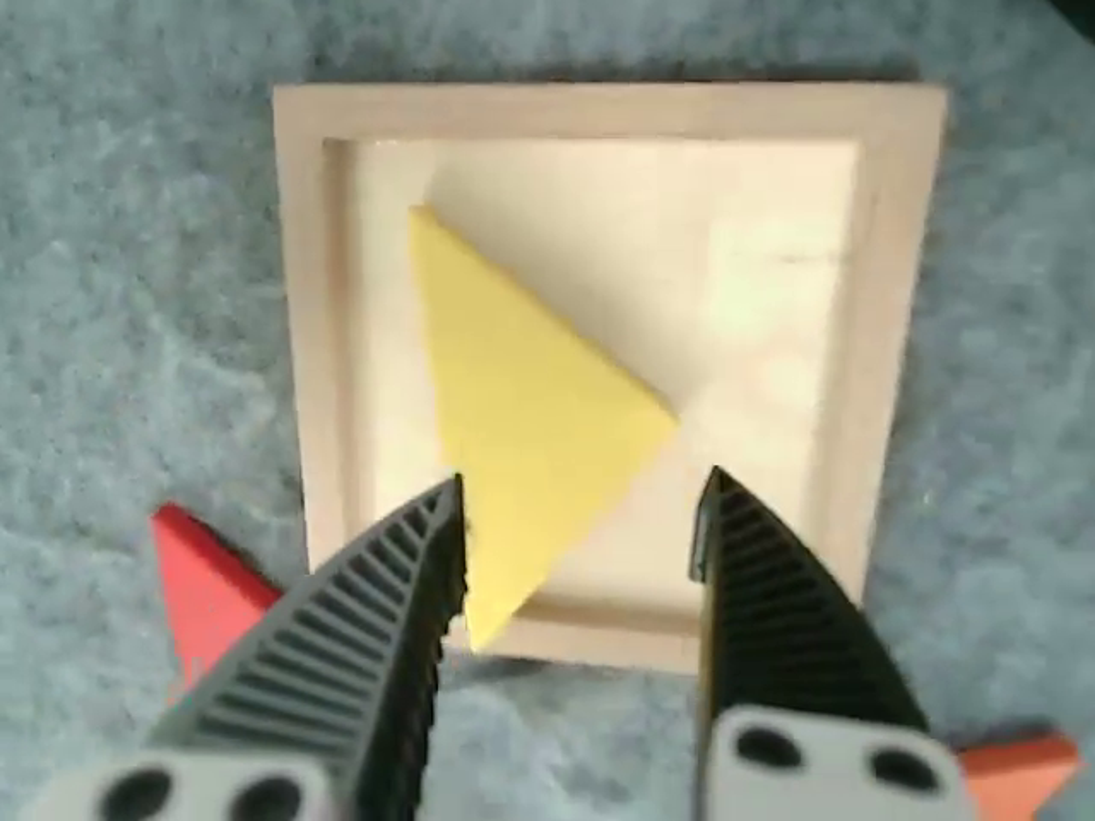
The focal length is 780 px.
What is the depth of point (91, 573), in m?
0.189
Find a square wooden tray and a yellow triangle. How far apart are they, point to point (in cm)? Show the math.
Square wooden tray: at (890, 308), depth ≈ 13.9 cm
Yellow triangle: at (532, 413), depth ≈ 15.4 cm
Offset across the image ≈ 6.6 cm
Depth offset = 15.4 − 13.9 = 1.5 cm
Straight-line distance = √(offset across the image² + depth offset²) = √(6.6² + 1.5²) = 6.8 cm
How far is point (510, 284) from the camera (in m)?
0.147
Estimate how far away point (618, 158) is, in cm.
13.9
